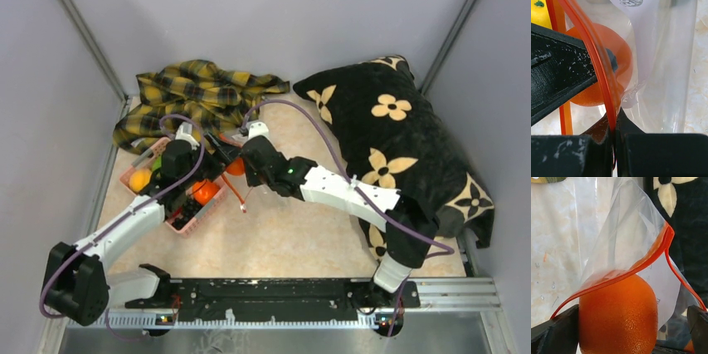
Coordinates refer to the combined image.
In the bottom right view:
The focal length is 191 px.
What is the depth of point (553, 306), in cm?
29.2
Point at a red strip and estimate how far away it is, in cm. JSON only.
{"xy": [637, 268], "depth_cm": 12.8}
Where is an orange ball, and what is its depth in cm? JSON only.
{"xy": [617, 322], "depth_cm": 12.1}
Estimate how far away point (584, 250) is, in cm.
34.3
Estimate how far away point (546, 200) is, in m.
0.28
